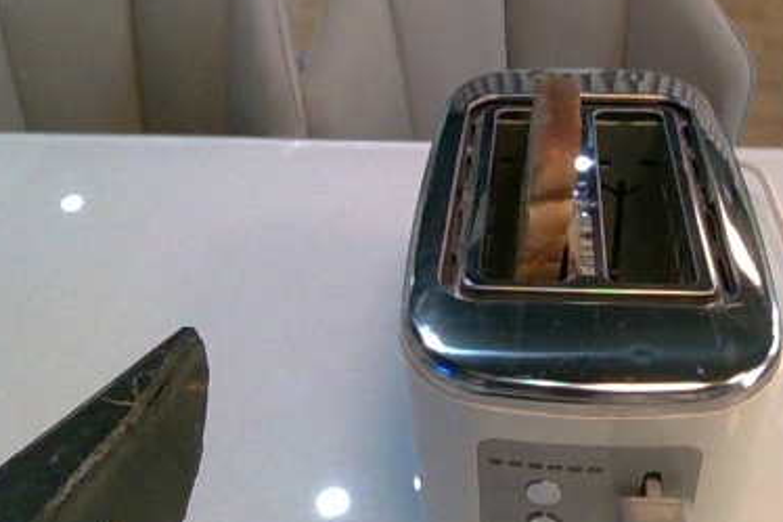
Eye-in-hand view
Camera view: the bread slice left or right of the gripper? right
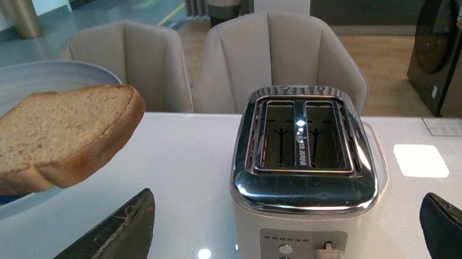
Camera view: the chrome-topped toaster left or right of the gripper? right
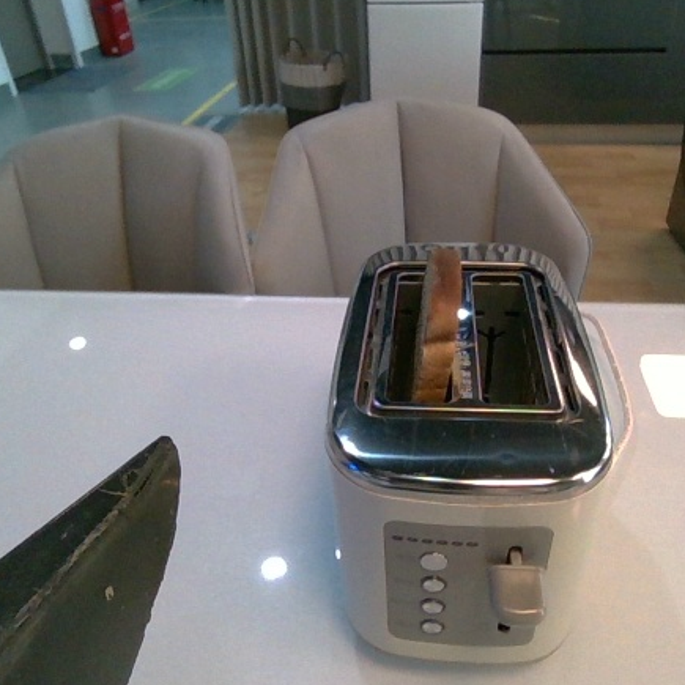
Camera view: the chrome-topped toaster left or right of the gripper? right
